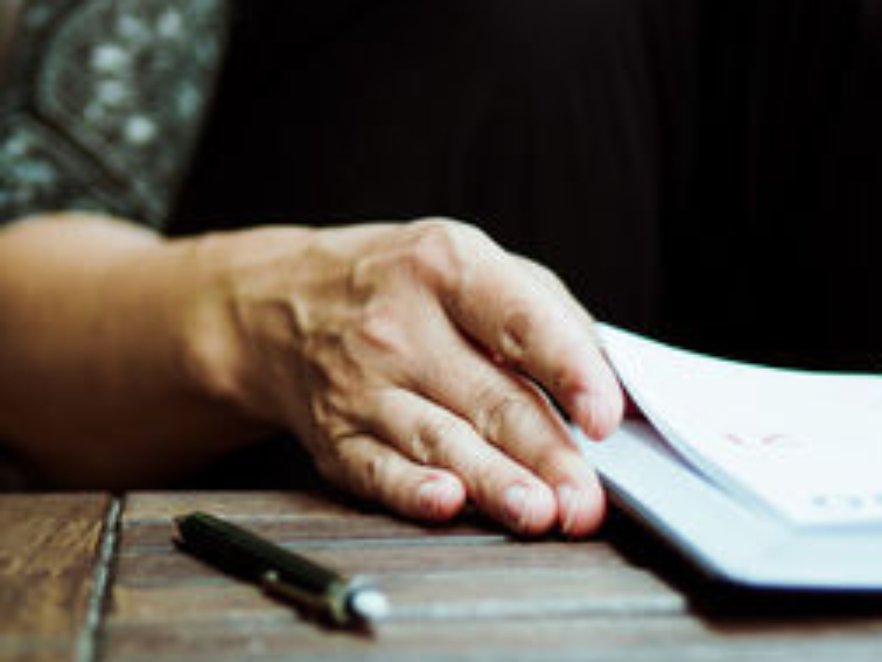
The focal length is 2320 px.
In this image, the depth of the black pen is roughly 0.595 metres.
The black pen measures 0.012 metres across.
